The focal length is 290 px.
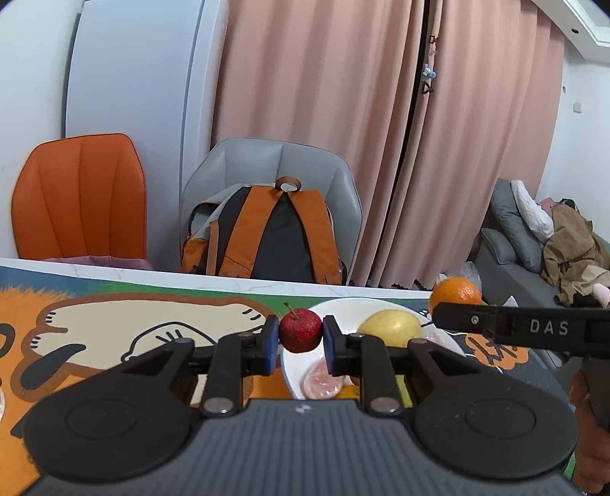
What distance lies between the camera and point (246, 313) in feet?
1.121

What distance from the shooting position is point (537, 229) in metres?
1.441

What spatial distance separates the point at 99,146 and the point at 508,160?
2.348 meters

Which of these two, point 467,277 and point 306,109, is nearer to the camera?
point 306,109

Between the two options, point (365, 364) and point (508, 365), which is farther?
point (508, 365)

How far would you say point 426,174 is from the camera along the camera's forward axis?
144.8 cm

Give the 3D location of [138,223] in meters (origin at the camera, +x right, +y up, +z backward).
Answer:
(-0.495, 0.094, -0.756)

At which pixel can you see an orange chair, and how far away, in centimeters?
[80,198], 67.8 centimeters

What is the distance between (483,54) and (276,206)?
5.514 ft

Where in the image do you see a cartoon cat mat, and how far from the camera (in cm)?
(114, 328), 26.6 cm

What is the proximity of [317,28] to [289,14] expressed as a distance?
0.155 m

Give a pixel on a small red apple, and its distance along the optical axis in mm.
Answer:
(300, 330), 128 mm

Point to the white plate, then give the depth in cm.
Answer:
(336,307), 32.1 cm

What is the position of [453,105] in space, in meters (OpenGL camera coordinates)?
(0.853, 0.837, -1.279)

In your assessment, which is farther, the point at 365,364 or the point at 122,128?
the point at 122,128

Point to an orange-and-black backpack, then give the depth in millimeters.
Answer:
[267, 237], 617 millimeters

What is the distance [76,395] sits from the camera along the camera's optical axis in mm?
49

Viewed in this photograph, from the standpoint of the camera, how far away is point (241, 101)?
1.178 metres

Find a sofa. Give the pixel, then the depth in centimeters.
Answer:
(534, 244), 147.0 centimeters

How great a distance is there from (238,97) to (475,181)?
1.516 m

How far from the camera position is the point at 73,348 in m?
0.221

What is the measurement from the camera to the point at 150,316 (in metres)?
0.299

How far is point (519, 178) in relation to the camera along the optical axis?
5.535 ft
